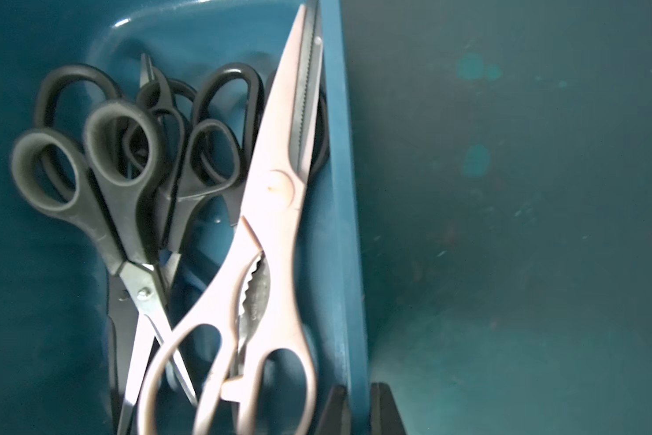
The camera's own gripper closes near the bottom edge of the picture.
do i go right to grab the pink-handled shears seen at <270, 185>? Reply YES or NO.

NO

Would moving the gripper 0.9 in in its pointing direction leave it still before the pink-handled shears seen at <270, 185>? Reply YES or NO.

YES

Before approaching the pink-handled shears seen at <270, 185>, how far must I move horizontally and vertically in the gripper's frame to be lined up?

1.4 in to the left and 2.1 in up

